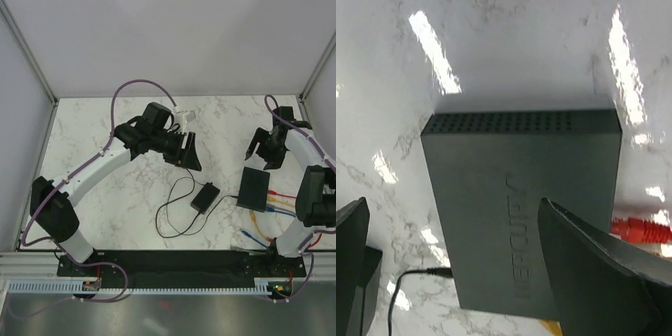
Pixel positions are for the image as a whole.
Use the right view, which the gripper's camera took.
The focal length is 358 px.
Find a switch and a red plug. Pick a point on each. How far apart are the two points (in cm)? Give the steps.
Switch: at (530, 204), depth ≈ 19.9 cm
Red plug: at (633, 229), depth ≈ 20.4 cm
Offset in the image plane ≈ 6.2 cm
Depth offset = 20.4 - 19.9 = 0.5 cm
Total distance = sqrt(offset in the image plane^2 + depth offset^2) = sqrt(6.2^2 + 0.5^2) = 6.2 cm
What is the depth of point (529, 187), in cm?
19.3
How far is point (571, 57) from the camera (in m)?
0.17
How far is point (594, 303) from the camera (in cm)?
9.0
